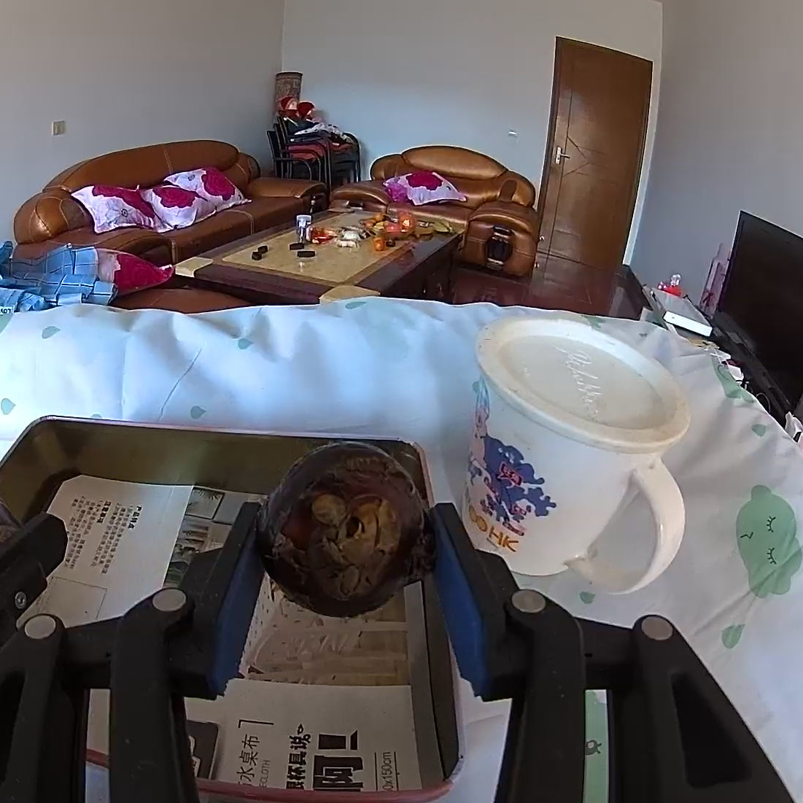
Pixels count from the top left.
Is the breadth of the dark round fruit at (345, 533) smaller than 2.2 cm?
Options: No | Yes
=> No
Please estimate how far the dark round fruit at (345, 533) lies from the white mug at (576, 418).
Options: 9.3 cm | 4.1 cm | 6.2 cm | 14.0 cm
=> 9.3 cm
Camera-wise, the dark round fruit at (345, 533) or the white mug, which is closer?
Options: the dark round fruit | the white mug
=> the dark round fruit
